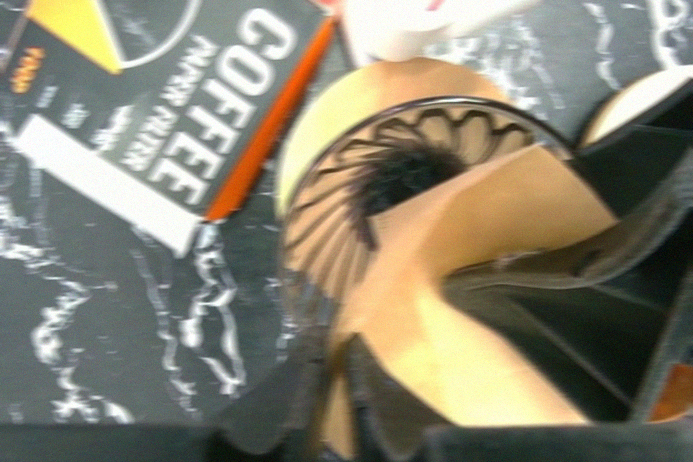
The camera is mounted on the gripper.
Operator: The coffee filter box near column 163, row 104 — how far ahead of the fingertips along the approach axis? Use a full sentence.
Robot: Depth-wise, along the approach, the coffee filter box near column 163, row 104 lies in front of the fingers by 16.0 centimetres.
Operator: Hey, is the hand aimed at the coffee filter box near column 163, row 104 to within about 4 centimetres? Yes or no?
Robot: No.
